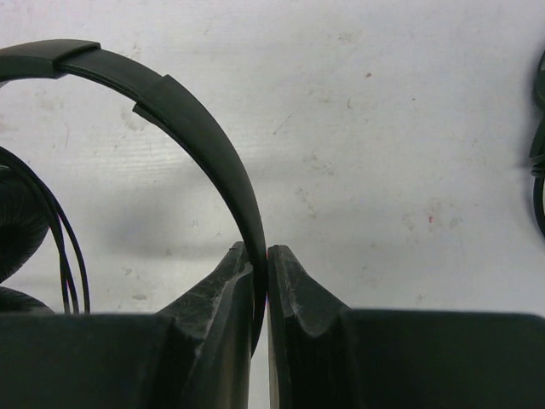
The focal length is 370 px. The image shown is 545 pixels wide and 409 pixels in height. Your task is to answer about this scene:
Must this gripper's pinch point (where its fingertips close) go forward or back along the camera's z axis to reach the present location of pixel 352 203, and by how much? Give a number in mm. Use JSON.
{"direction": "forward", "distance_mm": 160}

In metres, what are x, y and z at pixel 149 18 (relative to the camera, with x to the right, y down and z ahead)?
(-0.100, -0.151, 0.297)

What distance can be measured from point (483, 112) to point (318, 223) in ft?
0.549

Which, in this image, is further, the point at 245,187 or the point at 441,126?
the point at 441,126

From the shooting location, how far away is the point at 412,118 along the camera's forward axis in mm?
309

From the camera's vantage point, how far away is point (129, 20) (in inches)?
11.66

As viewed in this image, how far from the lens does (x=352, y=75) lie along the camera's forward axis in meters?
0.306

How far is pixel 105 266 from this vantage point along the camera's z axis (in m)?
0.303

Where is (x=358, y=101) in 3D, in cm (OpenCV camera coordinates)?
(7.2, -8.5, 30.7)

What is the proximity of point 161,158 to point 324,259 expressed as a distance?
0.159 m

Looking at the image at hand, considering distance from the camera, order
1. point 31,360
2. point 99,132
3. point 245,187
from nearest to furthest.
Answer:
point 31,360 → point 245,187 → point 99,132

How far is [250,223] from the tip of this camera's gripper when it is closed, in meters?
0.039

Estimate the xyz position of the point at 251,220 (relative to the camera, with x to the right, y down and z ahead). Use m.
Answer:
(-0.006, 0.005, 0.113)

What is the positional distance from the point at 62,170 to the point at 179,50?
137 mm

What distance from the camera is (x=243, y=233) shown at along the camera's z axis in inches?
4.44

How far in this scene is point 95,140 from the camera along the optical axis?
0.980ft

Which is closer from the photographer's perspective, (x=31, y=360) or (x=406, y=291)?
(x=31, y=360)

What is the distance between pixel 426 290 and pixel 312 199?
0.408 ft

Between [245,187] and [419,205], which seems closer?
[245,187]

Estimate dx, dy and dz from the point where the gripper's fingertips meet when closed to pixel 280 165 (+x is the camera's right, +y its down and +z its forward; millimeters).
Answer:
(12, -50, 157)

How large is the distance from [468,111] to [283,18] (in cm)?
17.3

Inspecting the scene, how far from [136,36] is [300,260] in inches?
8.94

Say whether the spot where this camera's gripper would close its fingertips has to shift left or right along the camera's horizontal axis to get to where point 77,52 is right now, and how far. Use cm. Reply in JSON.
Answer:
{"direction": "left", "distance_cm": 4.6}

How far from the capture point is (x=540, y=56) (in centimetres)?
31.2

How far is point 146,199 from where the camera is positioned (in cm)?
30.2

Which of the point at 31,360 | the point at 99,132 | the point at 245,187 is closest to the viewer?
the point at 31,360

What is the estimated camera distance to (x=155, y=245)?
0.304 metres
